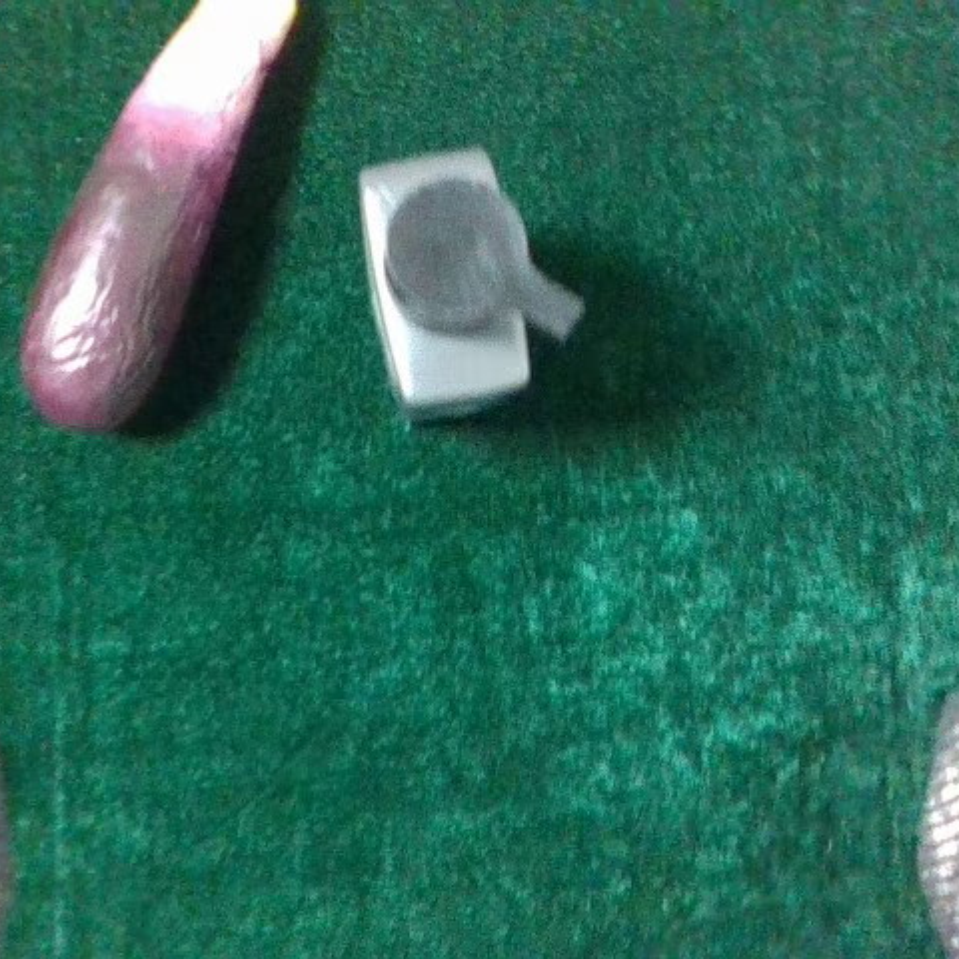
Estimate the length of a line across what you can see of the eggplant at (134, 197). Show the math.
Real span ≈ 3.9 cm
Endpoints: (85, 179), (212, 226)
Span in the image = √((212 - 85)² + (226 - 179)²) = 135 px
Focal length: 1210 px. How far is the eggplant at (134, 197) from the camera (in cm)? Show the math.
Depth = focal length × real span / span in the image = 1210 × 3.9 / 135 = 35.0 cm
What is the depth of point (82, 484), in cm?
40.2
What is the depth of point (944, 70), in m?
0.412
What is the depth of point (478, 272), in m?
0.268
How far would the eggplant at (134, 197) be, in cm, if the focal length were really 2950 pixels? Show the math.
Depth = focal length × real span / span in the image = 2950 × 3.9 / 135 = 85.2 cm
